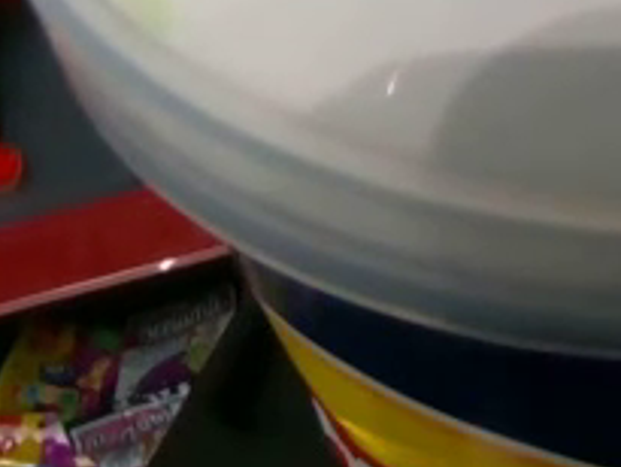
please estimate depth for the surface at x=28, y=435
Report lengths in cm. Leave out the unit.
89.2
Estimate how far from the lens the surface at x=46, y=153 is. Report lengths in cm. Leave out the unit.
48.2
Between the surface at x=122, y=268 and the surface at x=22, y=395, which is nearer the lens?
surface at x=122, y=268
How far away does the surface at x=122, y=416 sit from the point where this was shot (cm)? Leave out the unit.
85.9
